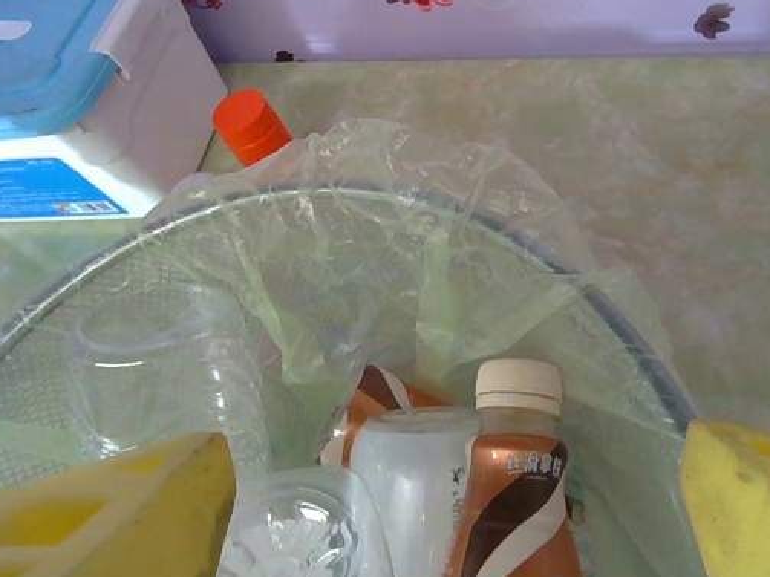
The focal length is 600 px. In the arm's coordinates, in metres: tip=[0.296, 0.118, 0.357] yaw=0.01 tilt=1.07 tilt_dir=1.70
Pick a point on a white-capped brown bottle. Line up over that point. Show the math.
White-capped brown bottle: at (513, 541)
Going straight down, the gripper lands at: (542, 551)
Error right in the image ≈ -0.008 m
Error up in the image ≈ 0.003 m
Image right, in the arm's axes = (cos(yaw), sin(yaw)) = (cos(0.01), sin(0.01)) = (1.000, 0.010)
Image up, in the arm's axes = (-sin(yaw), cos(yaw)) = (-0.010, 1.000)
Move = error right × image right + error up × image up = -0.008 × (1.000, 0.010) + 0.003 × (-0.010, 1.000) = (-0.008, 0.003) m
New position = tip + move = (0.296, 0.118) + (-0.008, 0.003) = (0.288, 0.121) m
Distance to move = √((-0.008)² + 0.003²) = 0.009 m
Already lined up (within 0.02 m)? 0.009 < 0.02, so yes
